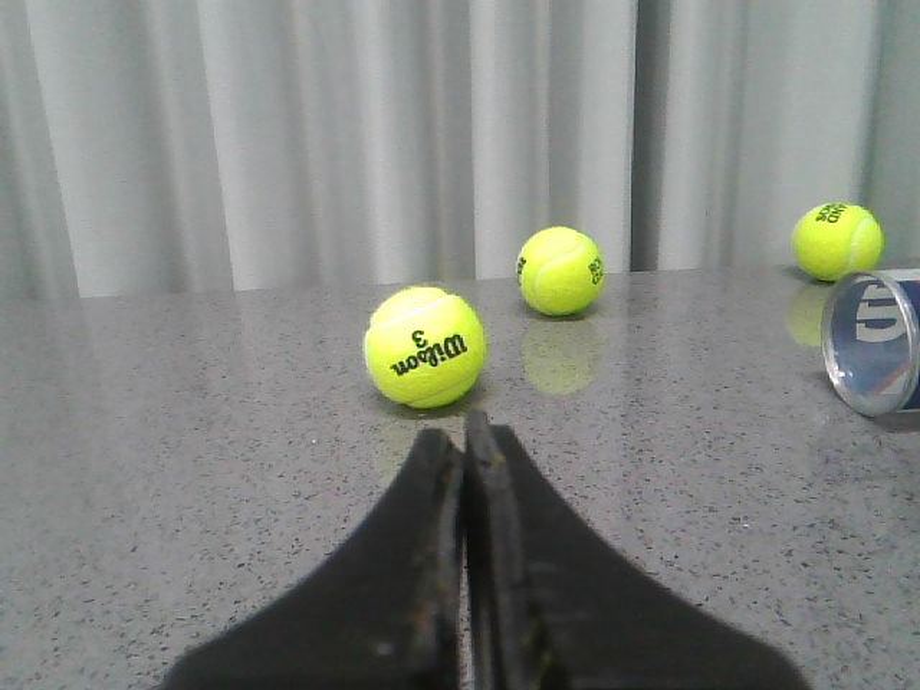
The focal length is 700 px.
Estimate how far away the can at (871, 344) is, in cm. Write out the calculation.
Physical size ~ 7.3 cm
Opposite edges: (871, 270), (871, 416)
Apparent size = 416 - 270 = 146 px
Distance = focal length * physical size / apparent size = 700 * 7.3 / 146 = 35.0 cm
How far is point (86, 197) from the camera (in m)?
0.630
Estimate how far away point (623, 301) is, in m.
0.580
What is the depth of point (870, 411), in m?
0.359
